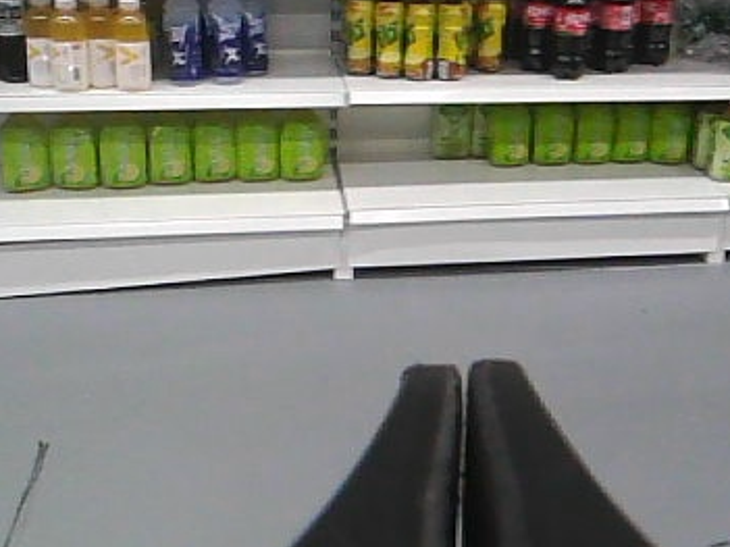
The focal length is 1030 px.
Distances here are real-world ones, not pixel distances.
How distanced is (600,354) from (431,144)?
0.780 meters

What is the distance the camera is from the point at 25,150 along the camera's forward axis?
2.147 meters

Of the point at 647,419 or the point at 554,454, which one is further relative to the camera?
the point at 647,419

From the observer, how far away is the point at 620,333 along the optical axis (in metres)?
2.079

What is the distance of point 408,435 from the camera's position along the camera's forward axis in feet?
0.327

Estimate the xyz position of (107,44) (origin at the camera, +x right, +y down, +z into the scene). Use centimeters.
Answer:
(-49.4, -44.1, 200.3)

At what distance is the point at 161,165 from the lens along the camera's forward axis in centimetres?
222.2

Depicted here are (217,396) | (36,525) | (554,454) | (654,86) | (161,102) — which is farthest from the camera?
(654,86)

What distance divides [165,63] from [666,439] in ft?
4.095

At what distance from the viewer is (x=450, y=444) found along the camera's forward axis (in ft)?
0.321

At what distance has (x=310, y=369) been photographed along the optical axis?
77.11 inches

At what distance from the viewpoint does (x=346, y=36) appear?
228.3cm

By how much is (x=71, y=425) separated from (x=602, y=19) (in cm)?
138.1

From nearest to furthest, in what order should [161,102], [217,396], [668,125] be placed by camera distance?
[217,396]
[161,102]
[668,125]

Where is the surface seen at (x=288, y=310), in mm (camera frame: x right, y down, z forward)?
(-159, 76, 2164)

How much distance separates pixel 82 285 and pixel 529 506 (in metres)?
2.157

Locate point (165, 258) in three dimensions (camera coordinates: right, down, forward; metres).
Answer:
(-0.407, -0.032, 2.155)

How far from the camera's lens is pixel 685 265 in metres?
2.365

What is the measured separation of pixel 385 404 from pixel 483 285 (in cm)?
51.1

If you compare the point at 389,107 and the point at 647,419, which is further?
the point at 389,107

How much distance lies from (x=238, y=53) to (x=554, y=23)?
69.8cm

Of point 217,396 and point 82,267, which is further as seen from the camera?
point 82,267

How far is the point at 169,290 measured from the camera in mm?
2188
